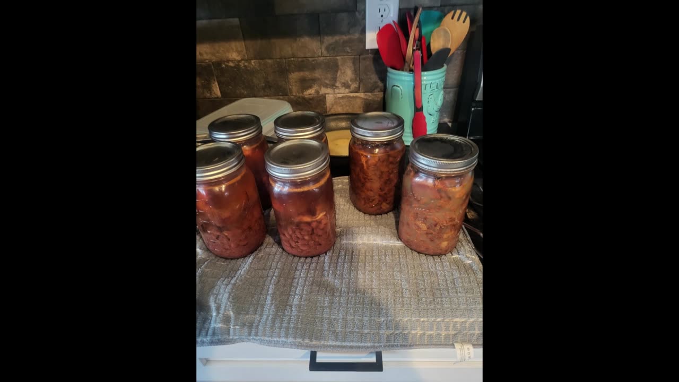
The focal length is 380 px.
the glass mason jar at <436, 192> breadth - 9.1 cm.
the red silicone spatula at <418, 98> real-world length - 16.7 cm.
